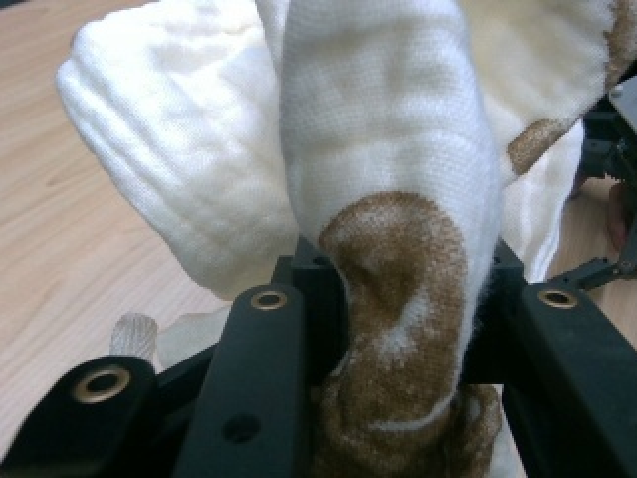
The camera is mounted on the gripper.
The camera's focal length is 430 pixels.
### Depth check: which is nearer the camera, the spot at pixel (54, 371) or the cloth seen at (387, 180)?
cloth seen at (387, 180)

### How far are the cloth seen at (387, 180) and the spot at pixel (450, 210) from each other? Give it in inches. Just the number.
0.4

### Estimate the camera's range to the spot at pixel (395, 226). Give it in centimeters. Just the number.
6.8

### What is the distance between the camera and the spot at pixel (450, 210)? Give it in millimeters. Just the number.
66

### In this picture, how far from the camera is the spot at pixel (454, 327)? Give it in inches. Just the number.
2.6

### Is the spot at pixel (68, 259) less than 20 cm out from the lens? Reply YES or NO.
NO

